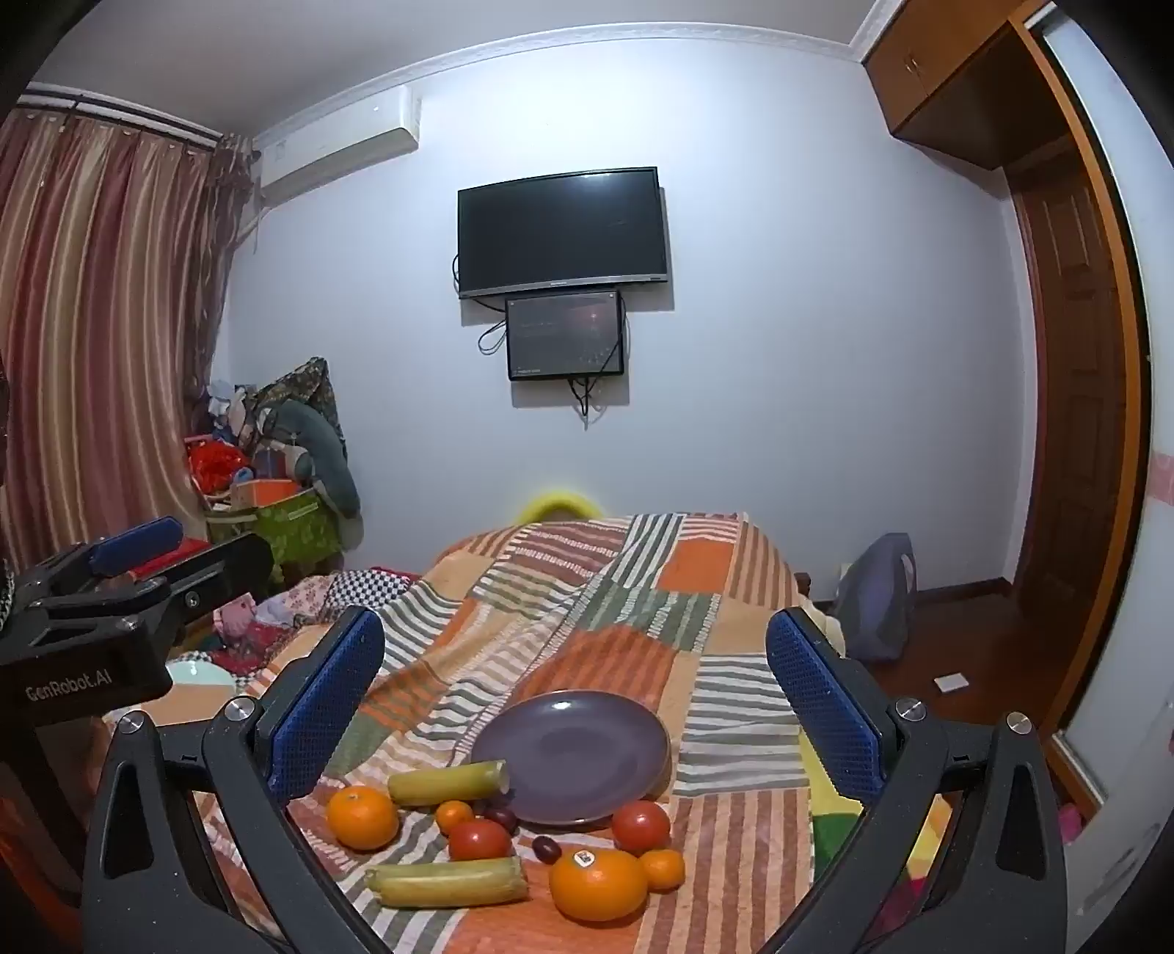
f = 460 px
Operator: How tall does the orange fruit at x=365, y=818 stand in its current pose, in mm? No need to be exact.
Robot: 44
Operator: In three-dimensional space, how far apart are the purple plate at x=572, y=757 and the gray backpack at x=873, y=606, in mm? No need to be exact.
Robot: 1328
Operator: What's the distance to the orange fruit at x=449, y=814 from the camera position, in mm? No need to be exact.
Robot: 290
